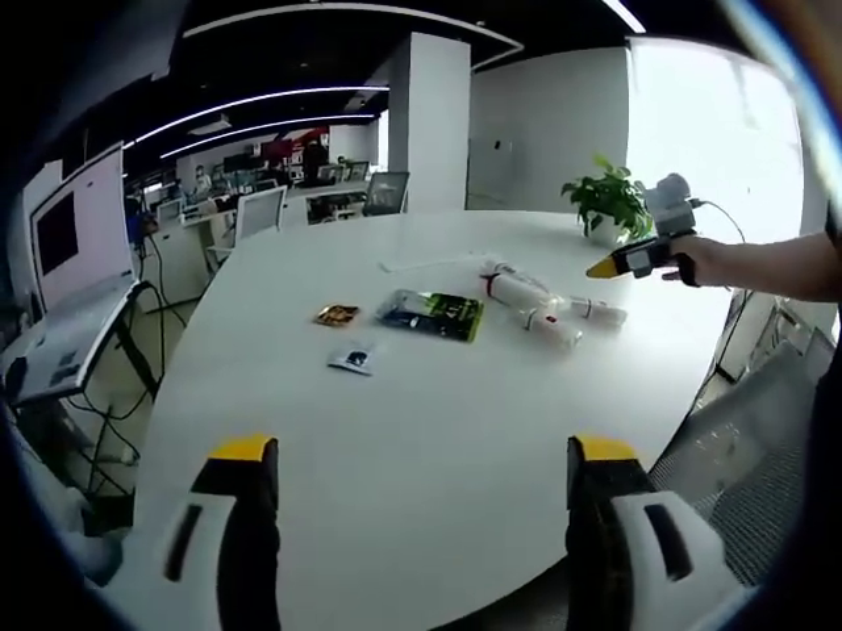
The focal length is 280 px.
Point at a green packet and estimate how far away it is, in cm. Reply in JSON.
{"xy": [437, 314], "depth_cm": 43.6}
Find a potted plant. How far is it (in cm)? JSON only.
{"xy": [615, 217], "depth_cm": 80.6}
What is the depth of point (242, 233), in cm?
137.2
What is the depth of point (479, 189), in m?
3.551
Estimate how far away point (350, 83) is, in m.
3.584
